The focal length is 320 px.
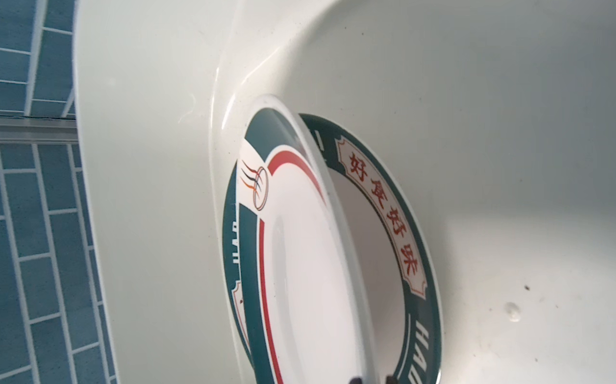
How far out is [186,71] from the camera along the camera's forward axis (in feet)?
0.723

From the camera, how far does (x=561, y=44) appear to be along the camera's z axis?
88 millimetres

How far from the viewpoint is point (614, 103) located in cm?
7.9

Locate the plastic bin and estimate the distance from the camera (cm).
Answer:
(550, 107), 9.2 cm

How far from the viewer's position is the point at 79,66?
0.671 ft

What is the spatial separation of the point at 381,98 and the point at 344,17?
0.041 meters

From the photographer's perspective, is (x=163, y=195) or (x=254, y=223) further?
(x=163, y=195)

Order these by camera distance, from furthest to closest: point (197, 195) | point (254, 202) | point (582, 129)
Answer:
point (197, 195) → point (254, 202) → point (582, 129)

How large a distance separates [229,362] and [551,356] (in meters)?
0.224

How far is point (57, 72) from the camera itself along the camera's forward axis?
1.467 feet

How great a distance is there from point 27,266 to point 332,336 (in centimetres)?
61.9

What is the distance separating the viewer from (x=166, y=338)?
0.796ft

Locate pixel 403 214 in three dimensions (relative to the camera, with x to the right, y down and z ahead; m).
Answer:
(0.040, 0.009, 0.130)

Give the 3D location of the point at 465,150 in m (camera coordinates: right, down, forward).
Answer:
(0.060, -0.014, 0.114)

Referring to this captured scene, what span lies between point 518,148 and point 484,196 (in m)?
0.020

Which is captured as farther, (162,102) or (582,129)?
(162,102)

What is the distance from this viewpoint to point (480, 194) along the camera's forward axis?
111 mm

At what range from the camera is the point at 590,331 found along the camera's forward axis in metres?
0.088
